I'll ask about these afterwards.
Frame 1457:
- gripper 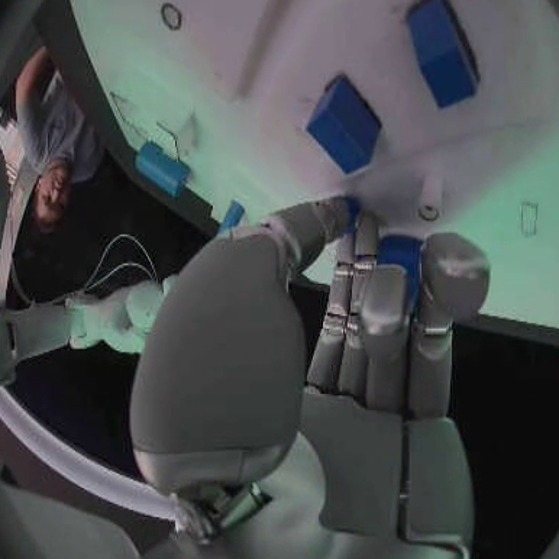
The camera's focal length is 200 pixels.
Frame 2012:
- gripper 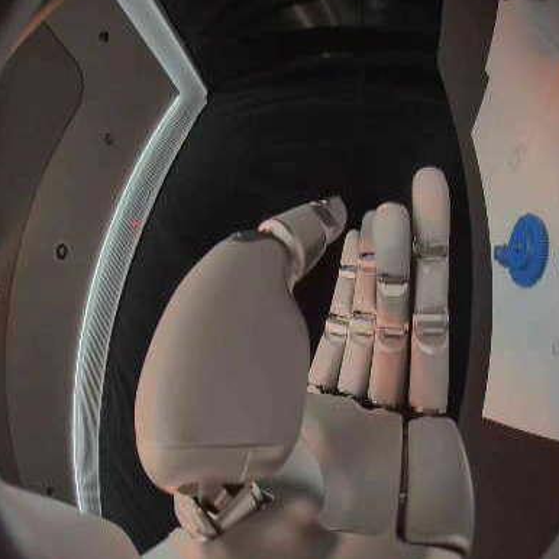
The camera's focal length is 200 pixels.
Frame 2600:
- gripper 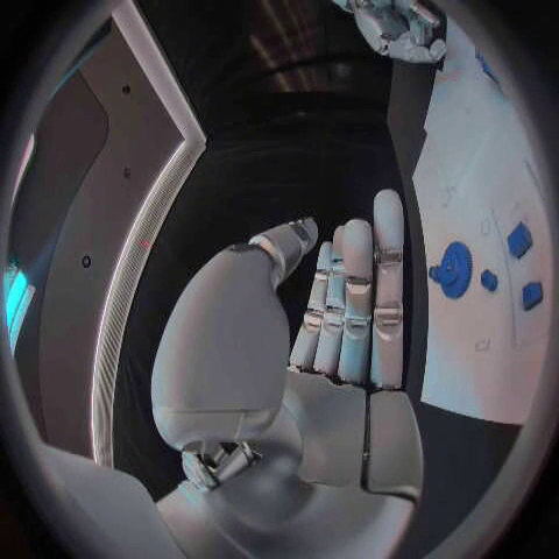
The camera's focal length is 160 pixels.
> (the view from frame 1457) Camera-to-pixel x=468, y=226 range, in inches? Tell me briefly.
Around 2.9 inches.
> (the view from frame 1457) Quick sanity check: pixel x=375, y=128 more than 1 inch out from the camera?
Yes
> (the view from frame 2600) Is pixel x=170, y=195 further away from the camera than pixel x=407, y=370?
Yes
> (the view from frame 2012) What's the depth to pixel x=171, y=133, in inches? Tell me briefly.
Estimated at 64.0 inches.
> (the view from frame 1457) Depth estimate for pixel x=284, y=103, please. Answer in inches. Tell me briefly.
Looks like 3.1 inches.
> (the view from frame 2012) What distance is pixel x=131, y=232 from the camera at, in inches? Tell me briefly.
Around 60.2 inches.
